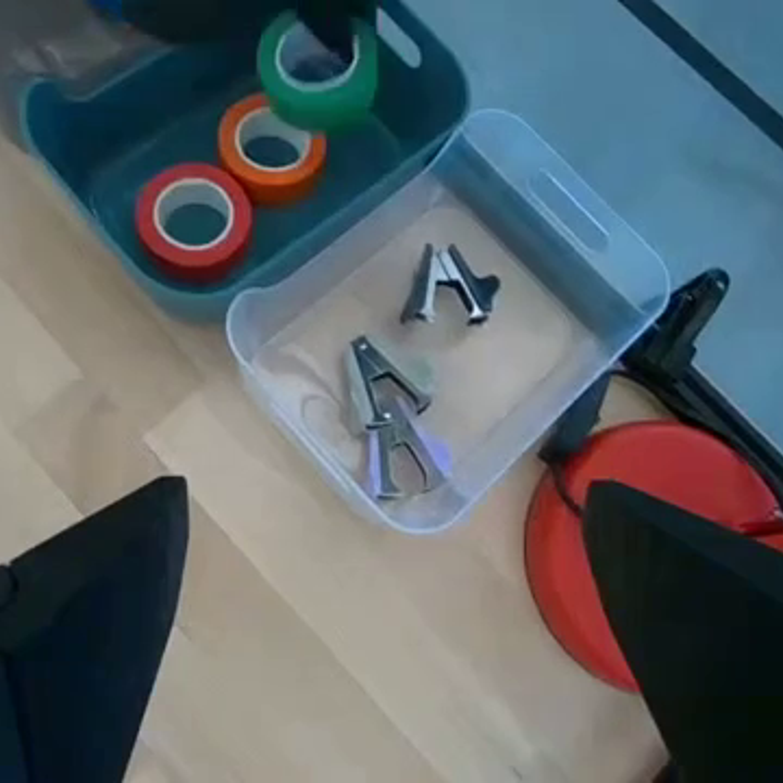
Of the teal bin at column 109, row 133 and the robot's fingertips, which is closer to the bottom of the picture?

the robot's fingertips

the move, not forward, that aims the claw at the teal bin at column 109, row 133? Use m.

left 0.132 meters / up 0.051 meters

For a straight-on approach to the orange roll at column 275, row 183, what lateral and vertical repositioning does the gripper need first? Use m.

left 0.040 meters / up 0.024 meters

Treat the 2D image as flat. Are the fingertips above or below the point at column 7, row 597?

above

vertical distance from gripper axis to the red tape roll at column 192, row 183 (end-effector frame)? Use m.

up 0.025 meters

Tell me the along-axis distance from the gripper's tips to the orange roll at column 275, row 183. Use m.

roughly 0.314 meters

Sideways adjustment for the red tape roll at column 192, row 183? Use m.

left 0.085 meters

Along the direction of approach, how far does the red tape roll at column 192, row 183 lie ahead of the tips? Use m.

roughly 0.309 meters

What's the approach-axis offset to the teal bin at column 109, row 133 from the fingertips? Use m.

roughly 0.321 meters

